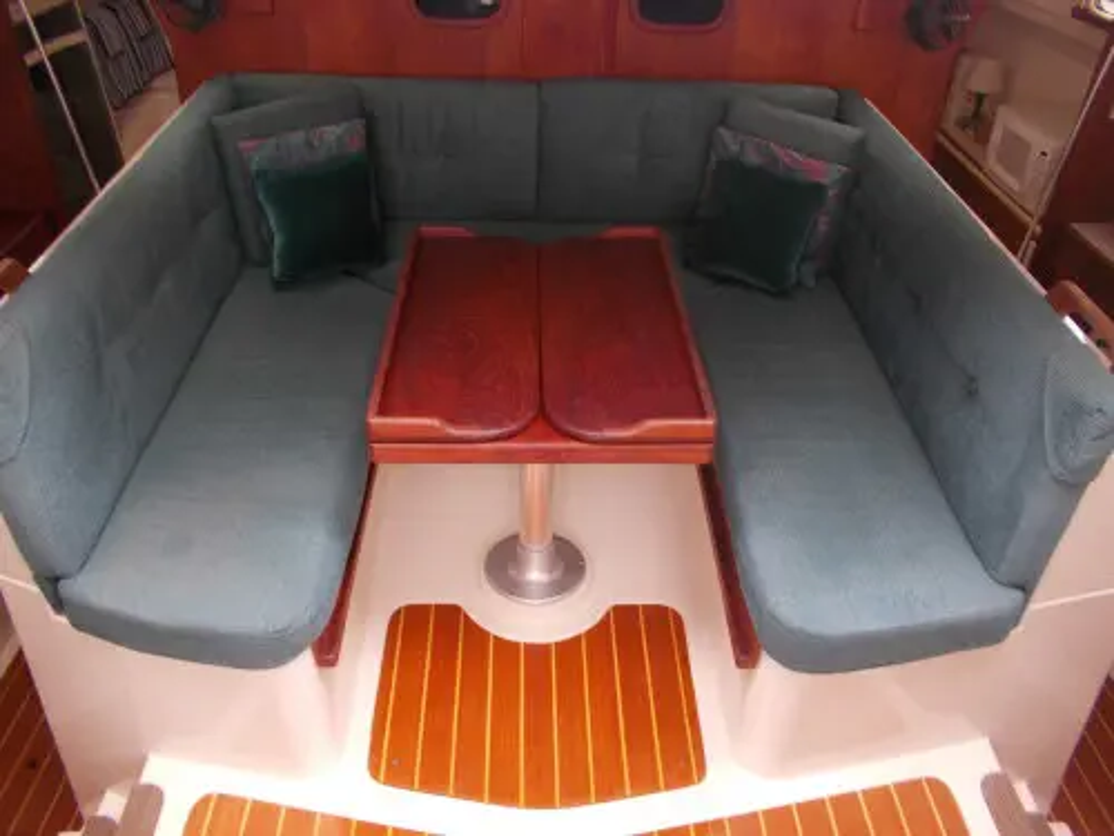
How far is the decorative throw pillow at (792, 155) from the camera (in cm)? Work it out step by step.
Edge pixels: (852, 125), (801, 285)
True size ≈ 46.2 cm
Size in pixels = √((852 - 801)² + (285 - 125)²) = 168 px
Focal length ≈ 930 px
Distance = focal length · true size / size in pixels = 930 · 46.2 / 168 = 255.8 cm
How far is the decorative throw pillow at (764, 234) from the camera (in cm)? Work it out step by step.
Edge pixels: (772, 169), (734, 282)
True size ≈ 31.7 cm
Size in pixels = √((772 - 734)² + (282 - 169)²) = 119 px
Distance = focal length · true size / size in pixels = 930 · 31.7 / 119 = 247.7 cm
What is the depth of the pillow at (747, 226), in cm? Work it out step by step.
Edge pixels: (698, 210), (808, 242)
True size ≈ 30.8 cm
Size in pixels = √((808 - 698)² + (242 - 210)²) = 115 px
Distance = focal length · true size / size in pixels = 930 · 30.8 / 115 = 249.1 cm
